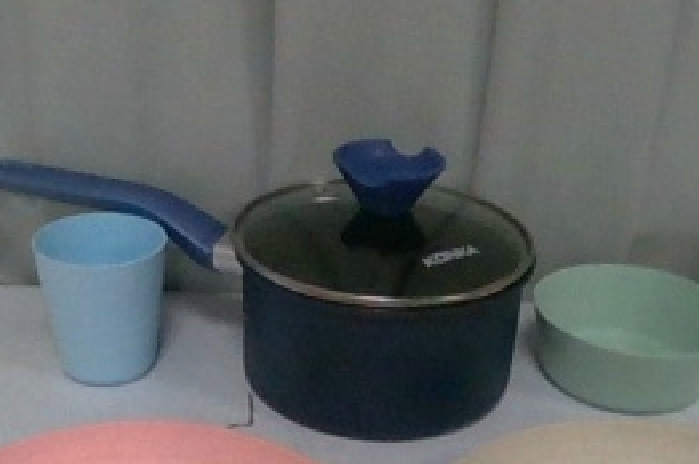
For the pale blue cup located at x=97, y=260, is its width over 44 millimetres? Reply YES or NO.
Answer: YES
